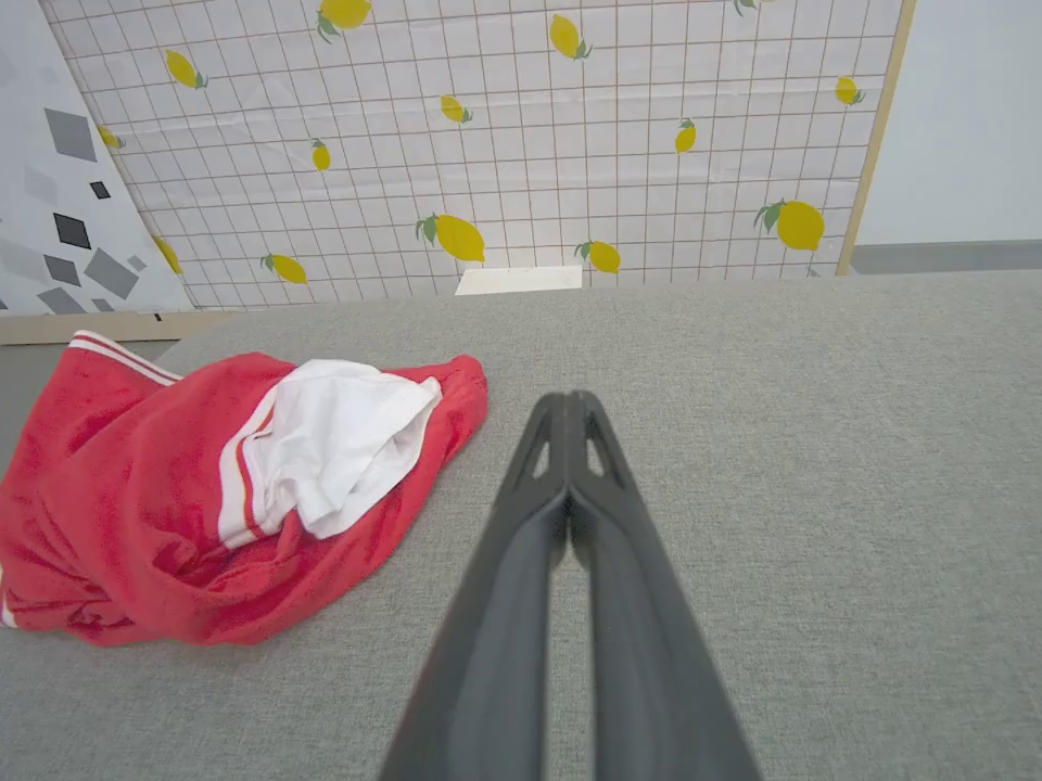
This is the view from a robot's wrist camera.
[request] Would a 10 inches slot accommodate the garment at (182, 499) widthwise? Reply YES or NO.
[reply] YES.
